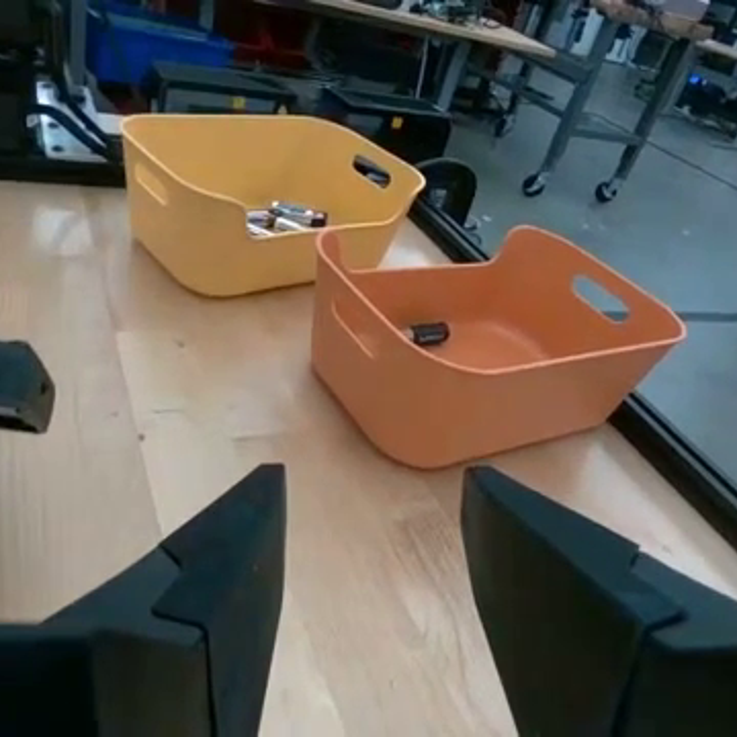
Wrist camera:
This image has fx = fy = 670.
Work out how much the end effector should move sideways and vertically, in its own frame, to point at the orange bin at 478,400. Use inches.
Right by 2.7 inches, then down by 2.8 inches.
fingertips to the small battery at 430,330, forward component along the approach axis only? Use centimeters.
34.1 centimeters.
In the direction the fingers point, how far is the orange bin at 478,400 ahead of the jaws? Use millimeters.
206 millimeters.
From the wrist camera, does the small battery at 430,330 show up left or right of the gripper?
Right.
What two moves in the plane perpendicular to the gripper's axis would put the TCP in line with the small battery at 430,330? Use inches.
Right by 2.6 inches, then down by 3.1 inches.
